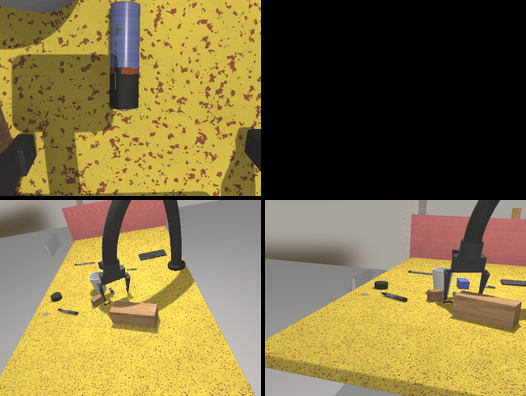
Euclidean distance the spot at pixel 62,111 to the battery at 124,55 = 2 in
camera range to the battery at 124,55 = 5 in
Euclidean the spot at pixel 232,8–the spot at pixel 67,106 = 4 in
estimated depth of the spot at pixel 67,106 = 5 in
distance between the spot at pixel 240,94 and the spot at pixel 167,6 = 2 in
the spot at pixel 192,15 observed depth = 5 in
